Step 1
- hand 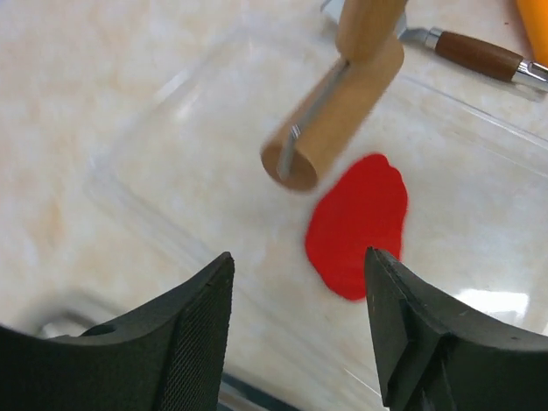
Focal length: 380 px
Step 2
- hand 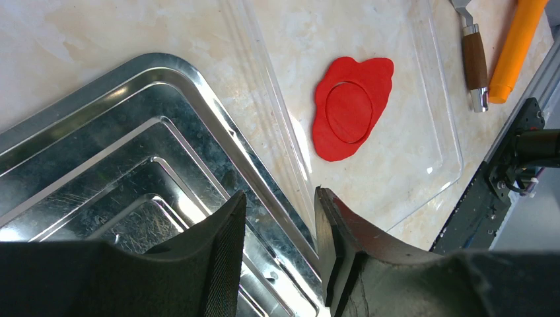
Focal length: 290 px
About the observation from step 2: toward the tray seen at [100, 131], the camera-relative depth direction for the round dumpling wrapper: closer
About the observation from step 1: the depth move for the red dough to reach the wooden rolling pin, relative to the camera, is closer
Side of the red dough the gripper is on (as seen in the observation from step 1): left
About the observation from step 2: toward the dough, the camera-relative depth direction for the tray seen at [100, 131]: farther
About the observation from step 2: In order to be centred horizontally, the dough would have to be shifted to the left.
